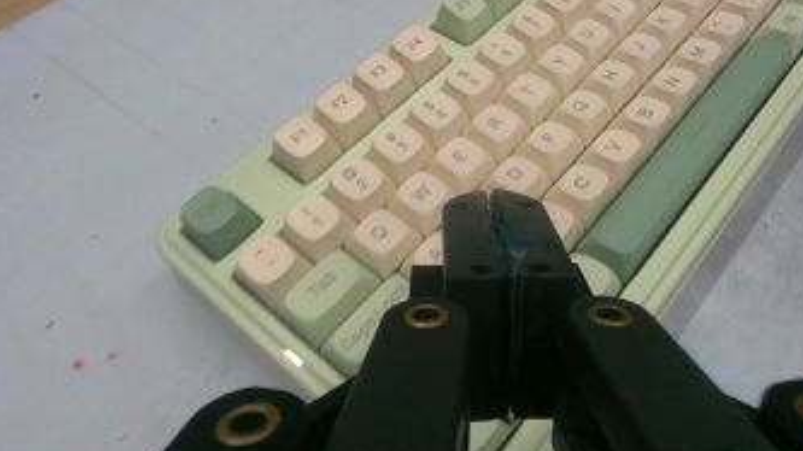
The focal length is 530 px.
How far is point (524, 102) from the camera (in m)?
0.18
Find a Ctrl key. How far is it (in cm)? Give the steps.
Position in the image: (220, 220)
Edges: (193, 198), (237, 242)
Span in the image = sqrt((237 - 193)^2 + (242 - 198)^2) = 62 px
True span ≈ 1.9 cm
Distance from the camera = focal length * true span / span in the image = 530 * 1.9 / 62 = 16.2 cm
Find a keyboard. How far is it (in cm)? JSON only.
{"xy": [604, 95], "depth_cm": 18.4}
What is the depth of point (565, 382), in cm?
8.4
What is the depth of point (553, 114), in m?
0.18
